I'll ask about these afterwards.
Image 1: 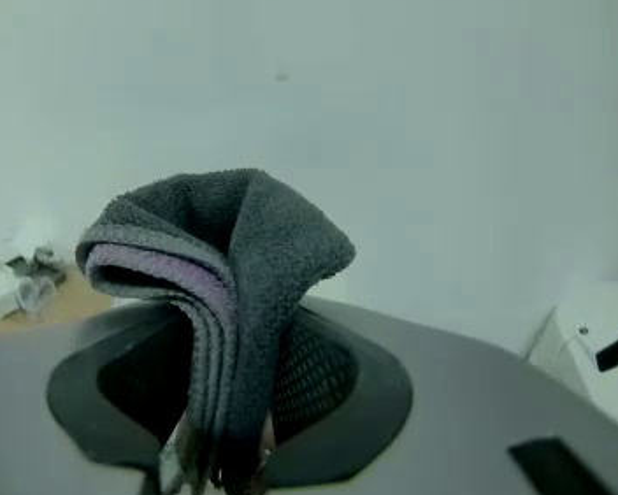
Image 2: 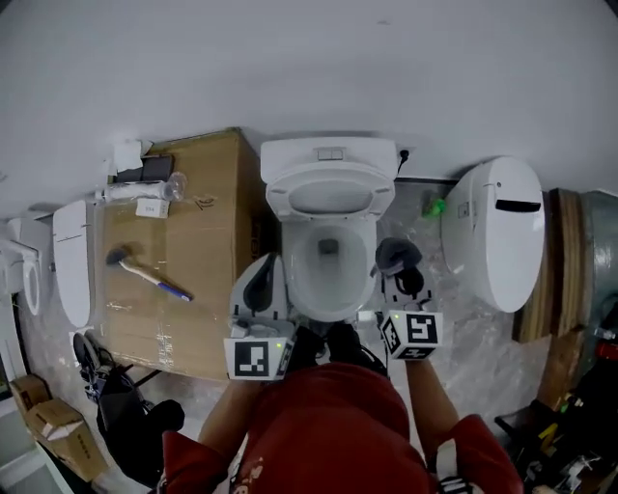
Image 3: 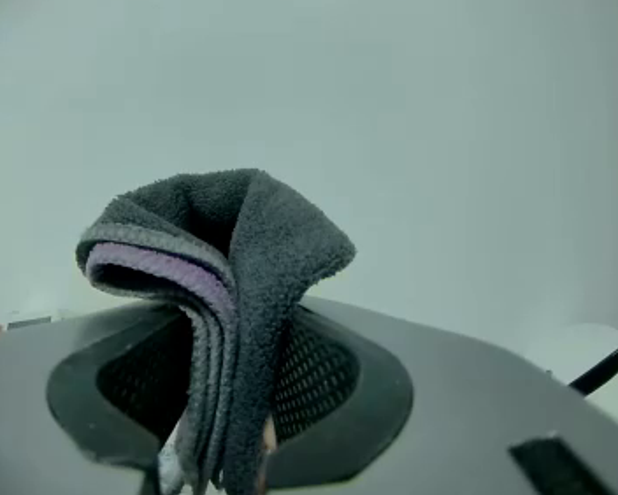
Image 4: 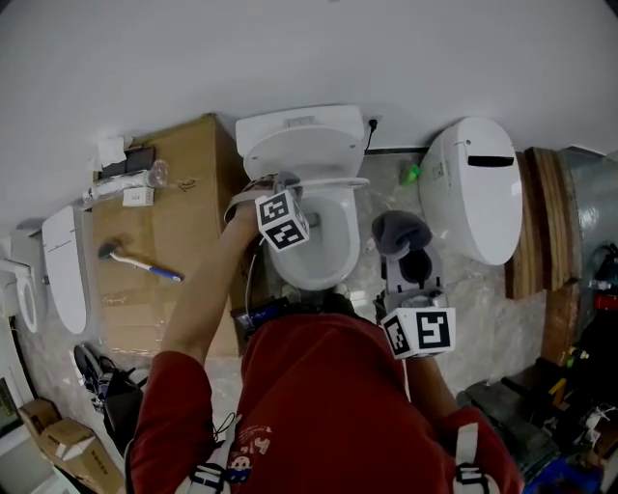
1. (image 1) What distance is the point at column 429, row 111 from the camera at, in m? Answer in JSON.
{"estimate_m": 0.430}
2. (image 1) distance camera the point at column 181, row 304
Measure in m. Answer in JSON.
{"estimate_m": 0.084}
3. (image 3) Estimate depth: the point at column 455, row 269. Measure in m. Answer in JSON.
{"estimate_m": 0.633}
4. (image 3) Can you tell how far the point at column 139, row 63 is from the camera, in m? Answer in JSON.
{"estimate_m": 0.475}
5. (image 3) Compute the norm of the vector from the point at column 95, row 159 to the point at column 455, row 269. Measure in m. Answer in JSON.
{"estimate_m": 0.944}
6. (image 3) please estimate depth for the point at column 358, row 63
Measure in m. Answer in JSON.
{"estimate_m": 0.516}
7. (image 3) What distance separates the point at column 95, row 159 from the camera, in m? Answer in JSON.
{"estimate_m": 0.524}
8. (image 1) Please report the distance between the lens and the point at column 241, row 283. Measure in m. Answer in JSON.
{"estimate_m": 0.091}
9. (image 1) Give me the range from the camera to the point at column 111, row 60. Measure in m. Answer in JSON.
{"estimate_m": 0.368}
